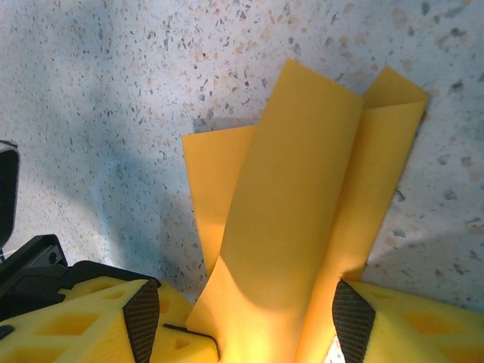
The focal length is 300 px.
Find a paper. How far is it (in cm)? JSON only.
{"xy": [251, 306], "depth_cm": 8.9}
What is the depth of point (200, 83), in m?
0.112
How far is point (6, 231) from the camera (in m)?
0.117
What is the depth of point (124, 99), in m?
0.148
